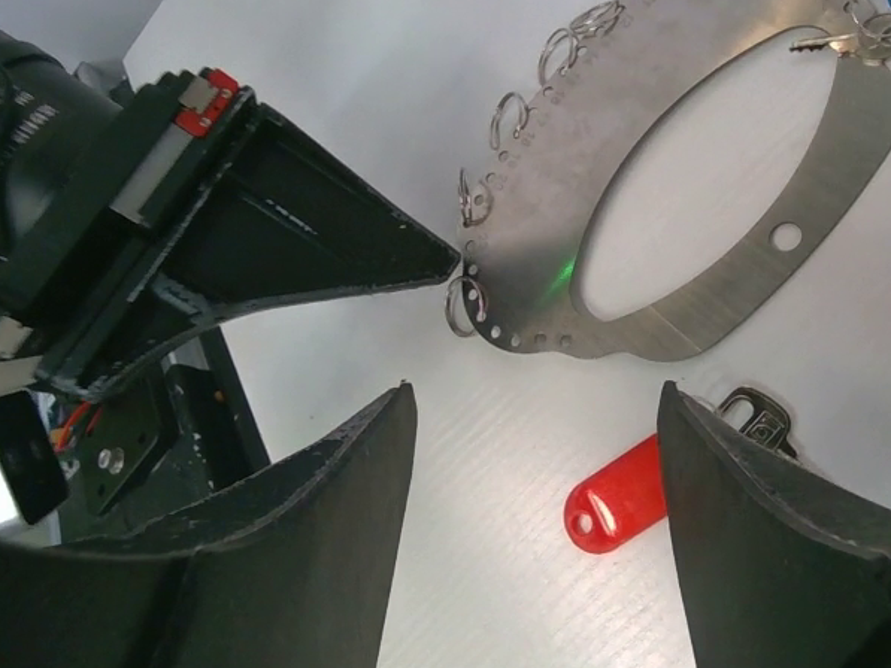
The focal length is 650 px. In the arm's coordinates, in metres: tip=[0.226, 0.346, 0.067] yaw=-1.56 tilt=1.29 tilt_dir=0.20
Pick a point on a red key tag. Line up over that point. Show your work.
Red key tag: pixel (617, 504)
Spot straight below the gripper: (636, 439)
Offset right in the picture ≈ -0.005 m
Offset up in the picture ≈ -0.020 m
Picture right, in the arm's axes = (cos(yaw), sin(yaw)) = (cos(-1.56), sin(-1.56)) = (0.011, -1.000)
Picture up, in the arm's axes = (-sin(yaw), cos(yaw)) = (1.000, 0.011)
Move = offset right × picture right + offset up × picture up = -0.005 × (0.011, -1.000) + (-0.020) × (1.000, 0.011) = (-0.020, 0.005) m
Goal = tip + move = (0.226, 0.346) + (-0.020, 0.005) = (0.206, 0.351) m
Length of the move = √((-0.020)² + 0.005²) = 0.021 m
Lined up to begin with (within 0.02 m)? 0.021 ≥ 0.02, so no
